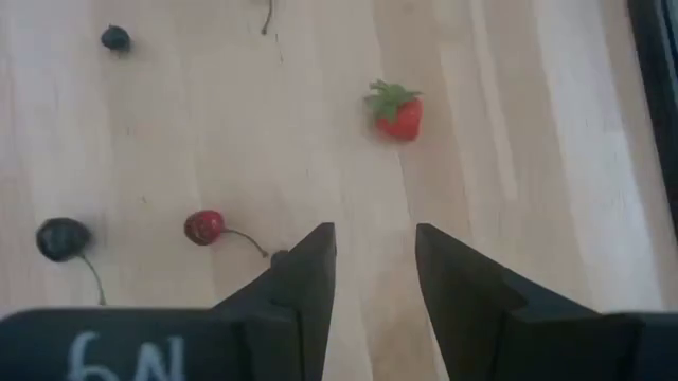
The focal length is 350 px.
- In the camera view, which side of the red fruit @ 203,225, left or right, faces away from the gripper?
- Left.
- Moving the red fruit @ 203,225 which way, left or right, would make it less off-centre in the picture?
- Right.
